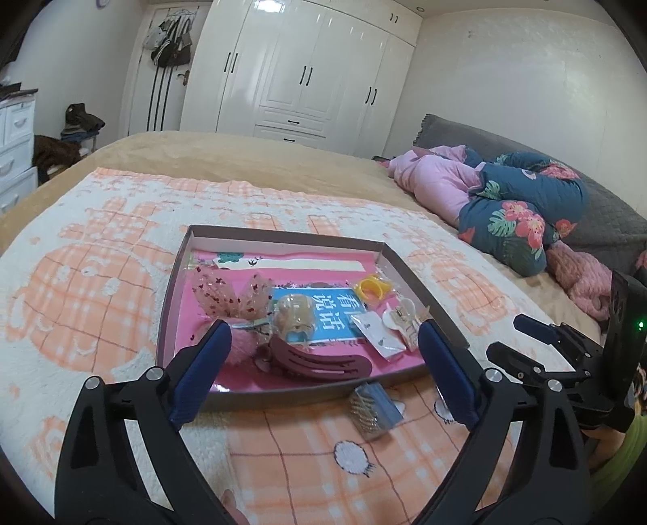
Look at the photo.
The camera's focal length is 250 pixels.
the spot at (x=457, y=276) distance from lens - 46 cm
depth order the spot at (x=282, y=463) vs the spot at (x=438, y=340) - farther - the spot at (x=282, y=463)
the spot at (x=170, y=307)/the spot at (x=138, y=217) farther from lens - the spot at (x=138, y=217)
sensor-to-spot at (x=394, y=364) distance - 24 cm
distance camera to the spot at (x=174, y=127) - 231 cm
